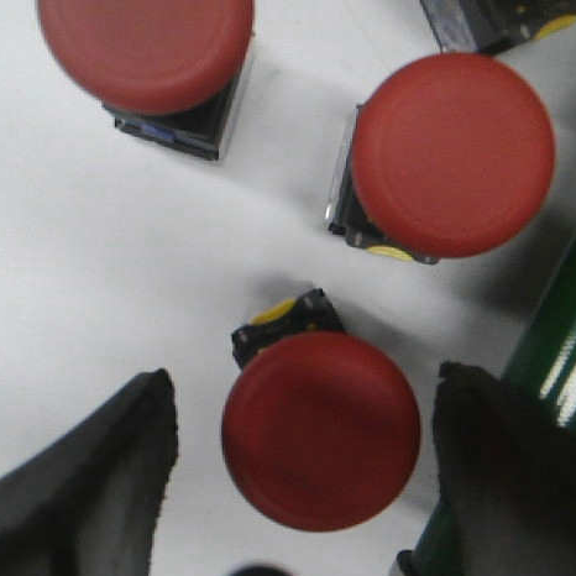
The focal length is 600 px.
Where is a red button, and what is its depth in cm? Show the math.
Pixel: (323, 425)
Endpoints: (321, 331), (321, 530)
Apparent size = 530 − 331 = 199 px
Physical size ≈ 3.7 cm
Distance from the camera = focal length × physical size / apparent size = 600 × 3.7 / 199 = 11.2 cm
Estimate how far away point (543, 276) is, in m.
0.191
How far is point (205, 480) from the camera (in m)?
0.189
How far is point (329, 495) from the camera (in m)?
0.114
